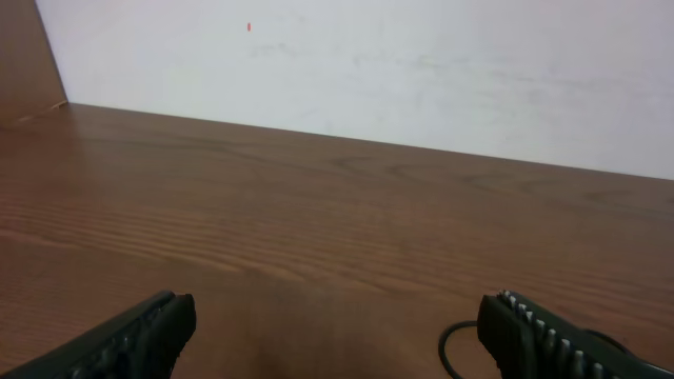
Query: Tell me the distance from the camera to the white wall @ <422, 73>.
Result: 55.3 centimeters
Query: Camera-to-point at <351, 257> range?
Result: 35.6 centimeters
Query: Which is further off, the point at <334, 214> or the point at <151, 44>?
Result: the point at <151, 44>
